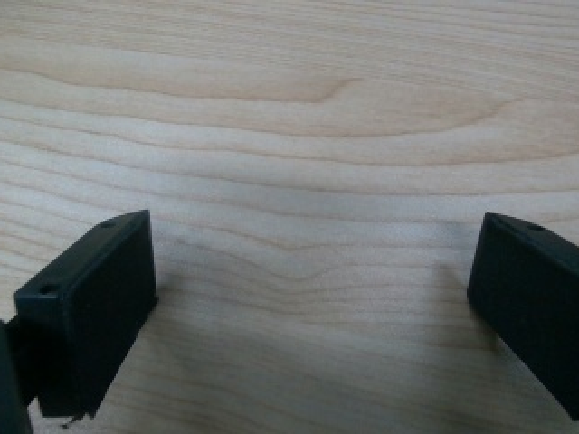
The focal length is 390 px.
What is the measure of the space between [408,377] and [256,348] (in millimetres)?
36

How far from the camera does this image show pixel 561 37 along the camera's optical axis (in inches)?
5.87

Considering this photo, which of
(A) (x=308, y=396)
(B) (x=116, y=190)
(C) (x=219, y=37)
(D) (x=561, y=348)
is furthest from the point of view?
(C) (x=219, y=37)

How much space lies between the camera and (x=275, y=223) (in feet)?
0.364

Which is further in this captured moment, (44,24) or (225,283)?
(44,24)

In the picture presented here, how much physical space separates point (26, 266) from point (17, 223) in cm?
1.4

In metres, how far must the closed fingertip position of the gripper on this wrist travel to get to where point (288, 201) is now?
0.012

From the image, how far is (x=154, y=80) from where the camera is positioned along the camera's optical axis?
135 millimetres

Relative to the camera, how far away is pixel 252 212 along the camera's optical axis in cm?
11.2

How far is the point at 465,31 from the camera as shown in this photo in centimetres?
15.0

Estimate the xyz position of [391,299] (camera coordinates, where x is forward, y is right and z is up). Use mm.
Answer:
(102, 26, -21)

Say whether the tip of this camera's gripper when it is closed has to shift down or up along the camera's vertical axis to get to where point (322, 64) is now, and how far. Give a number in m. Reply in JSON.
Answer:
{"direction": "up", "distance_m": 0.061}

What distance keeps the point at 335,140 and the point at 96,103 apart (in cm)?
8.1

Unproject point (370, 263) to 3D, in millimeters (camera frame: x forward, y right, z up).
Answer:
(106, 21, -12)

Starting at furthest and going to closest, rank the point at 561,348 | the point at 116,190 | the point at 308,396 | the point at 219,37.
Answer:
the point at 219,37
the point at 116,190
the point at 308,396
the point at 561,348

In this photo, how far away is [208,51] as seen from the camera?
14.2cm

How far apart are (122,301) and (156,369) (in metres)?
0.028

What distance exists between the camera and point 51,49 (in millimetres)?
141

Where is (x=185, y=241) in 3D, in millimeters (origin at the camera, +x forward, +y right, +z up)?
(107, -29, -7)

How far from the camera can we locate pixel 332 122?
12.8 centimetres

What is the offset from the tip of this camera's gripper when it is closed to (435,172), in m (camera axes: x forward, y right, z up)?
(0.007, 0.040, 0.020)

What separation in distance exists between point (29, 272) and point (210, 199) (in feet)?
0.170

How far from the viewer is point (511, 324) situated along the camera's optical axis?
0.260 feet

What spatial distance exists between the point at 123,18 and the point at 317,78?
0.264 feet

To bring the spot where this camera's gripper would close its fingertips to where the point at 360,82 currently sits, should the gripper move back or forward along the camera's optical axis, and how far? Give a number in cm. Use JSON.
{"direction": "forward", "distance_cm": 2.3}

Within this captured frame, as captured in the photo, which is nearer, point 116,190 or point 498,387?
point 498,387

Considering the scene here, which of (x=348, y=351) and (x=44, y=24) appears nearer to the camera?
(x=348, y=351)
